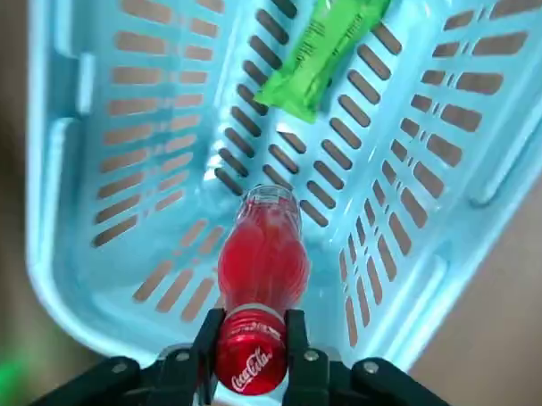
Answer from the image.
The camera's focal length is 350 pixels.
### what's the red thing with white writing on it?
it's a coca-cola bottle.

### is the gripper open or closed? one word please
open

### Guess how far the spot at pixel (315, 61) is from the lens. [cm] A rough figure will do.
27 cm

### Which of the cola bottle at (257, 267) and the spot at pixel (526, 266) is the camera farther from?
the spot at pixel (526, 266)

### What is the depth value of the green snack at (329, 47)? [cm] A rough figure will do.
26 cm

### i need the depth for the spot at pixel (338, 260)
[cm] A rough figure will do.
33 cm

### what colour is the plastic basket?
light blue

